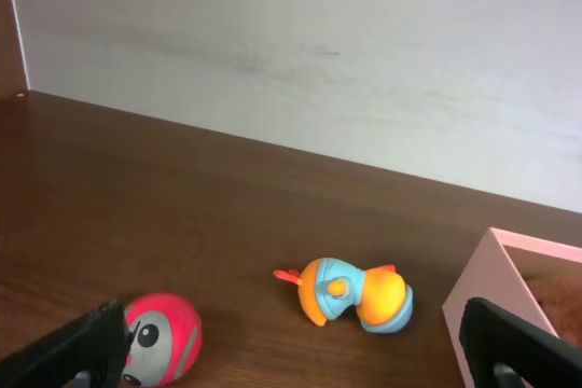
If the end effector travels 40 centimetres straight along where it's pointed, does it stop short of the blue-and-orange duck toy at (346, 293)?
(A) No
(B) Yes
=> (A)
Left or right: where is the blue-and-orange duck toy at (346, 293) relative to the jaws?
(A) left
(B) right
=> (B)
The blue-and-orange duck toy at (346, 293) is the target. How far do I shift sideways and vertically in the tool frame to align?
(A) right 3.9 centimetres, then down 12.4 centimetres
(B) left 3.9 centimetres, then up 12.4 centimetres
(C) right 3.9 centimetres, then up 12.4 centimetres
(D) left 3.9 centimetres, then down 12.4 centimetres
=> (A)
